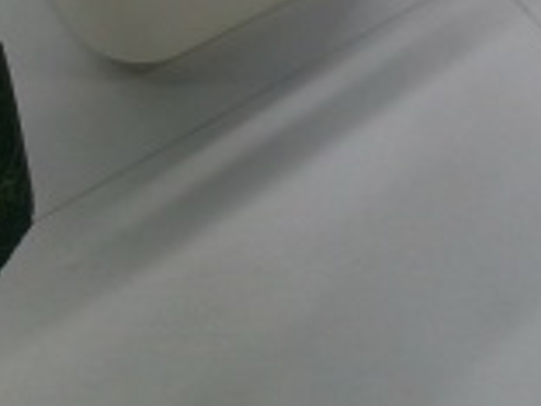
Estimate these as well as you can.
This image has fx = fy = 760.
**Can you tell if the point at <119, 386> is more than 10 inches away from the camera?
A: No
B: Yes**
A

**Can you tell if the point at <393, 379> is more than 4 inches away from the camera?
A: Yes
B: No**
A

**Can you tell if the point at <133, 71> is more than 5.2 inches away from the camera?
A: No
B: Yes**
B

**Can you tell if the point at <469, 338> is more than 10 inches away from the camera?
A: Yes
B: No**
B

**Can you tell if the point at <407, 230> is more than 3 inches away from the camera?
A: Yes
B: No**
A

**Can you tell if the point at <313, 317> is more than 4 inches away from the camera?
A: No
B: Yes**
B

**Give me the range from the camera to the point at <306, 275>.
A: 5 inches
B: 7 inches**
B

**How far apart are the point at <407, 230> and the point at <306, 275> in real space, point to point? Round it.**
1 inch

